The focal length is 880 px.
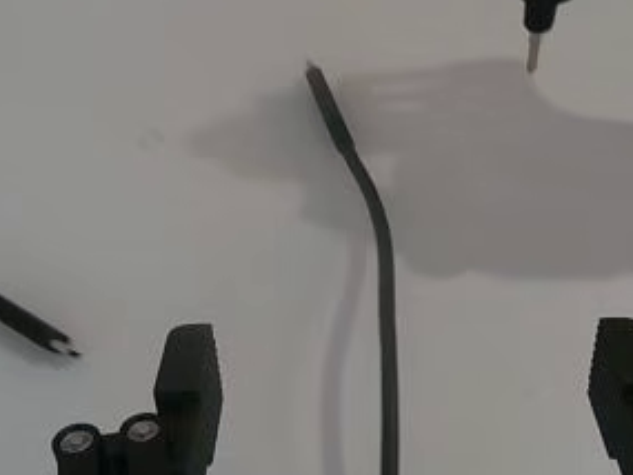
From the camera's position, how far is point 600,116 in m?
0.316

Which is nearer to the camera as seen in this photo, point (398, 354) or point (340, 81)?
point (398, 354)

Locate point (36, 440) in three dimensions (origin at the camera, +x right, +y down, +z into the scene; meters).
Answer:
(-0.080, 0.058, 0.254)

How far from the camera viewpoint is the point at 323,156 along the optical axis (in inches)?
12.18

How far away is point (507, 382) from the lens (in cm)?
25.7

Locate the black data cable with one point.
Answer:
(389, 400)

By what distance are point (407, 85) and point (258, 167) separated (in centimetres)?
6.6

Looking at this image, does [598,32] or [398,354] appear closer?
[398,354]

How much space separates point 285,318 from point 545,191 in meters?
0.100

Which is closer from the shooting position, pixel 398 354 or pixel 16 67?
pixel 398 354

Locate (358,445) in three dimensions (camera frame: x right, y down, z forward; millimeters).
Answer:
(12, 59, 247)

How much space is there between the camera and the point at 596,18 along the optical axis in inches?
13.63

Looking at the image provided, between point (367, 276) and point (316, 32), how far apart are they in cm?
11.5

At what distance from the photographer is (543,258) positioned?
0.925ft

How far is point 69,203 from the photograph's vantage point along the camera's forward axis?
0.300m

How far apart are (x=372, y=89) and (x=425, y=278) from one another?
0.278ft

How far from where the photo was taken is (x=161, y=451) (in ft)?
0.477

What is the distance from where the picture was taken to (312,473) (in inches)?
9.54
